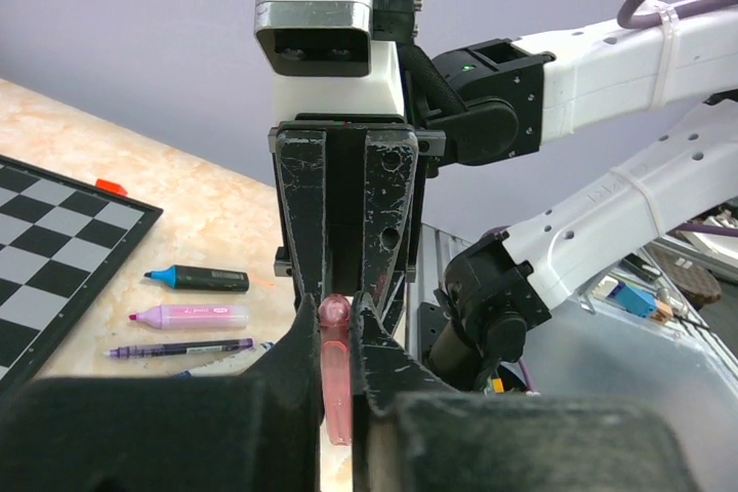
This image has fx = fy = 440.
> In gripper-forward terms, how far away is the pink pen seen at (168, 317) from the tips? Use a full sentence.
Moving straight along its axis, the tool tip reaches the level of the pink pen seen at (168, 317) after 11.8 centimeters.
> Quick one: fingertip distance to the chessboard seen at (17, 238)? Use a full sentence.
From the fingertips, the distance to the chessboard comes to 36.2 centimeters.
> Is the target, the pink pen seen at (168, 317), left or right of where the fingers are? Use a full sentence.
To grasp the pink pen seen at (168, 317), the jaws have to slide left.
